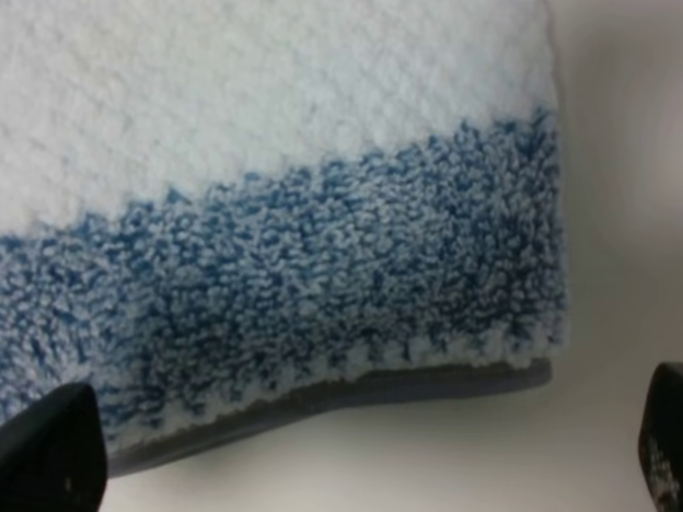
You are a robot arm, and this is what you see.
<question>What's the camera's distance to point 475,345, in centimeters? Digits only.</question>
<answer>15.5</answer>
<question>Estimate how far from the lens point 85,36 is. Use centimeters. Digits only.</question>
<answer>13.8</answer>
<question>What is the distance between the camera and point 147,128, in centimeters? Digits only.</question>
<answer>14.1</answer>
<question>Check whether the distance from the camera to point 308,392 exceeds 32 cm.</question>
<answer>No.</answer>
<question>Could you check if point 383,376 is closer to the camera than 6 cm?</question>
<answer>No.</answer>
